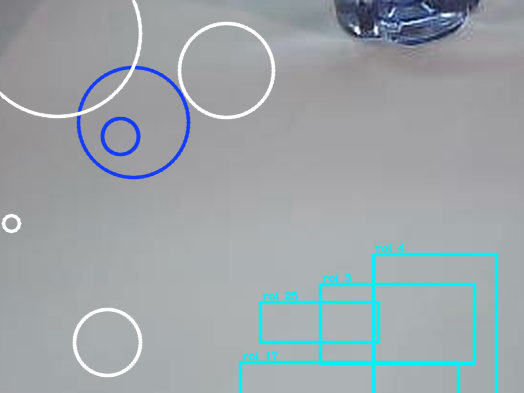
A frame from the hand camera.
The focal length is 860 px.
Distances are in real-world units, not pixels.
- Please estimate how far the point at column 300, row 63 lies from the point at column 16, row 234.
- ~5.2 inches
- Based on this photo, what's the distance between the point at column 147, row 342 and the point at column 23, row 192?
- Best guess: 3.8 inches.
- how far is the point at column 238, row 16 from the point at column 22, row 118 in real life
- Roughly 4.2 inches.
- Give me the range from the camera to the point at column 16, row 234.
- Depth: 12.2 inches.
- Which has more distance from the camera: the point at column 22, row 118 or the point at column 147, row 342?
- Looks like the point at column 22, row 118.
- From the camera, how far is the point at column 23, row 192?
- It's 12.8 inches away.
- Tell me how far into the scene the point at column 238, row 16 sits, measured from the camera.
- Looks like 15.6 inches.
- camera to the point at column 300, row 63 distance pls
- Looks like 14.0 inches.
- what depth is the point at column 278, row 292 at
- Depth: 10.4 inches.
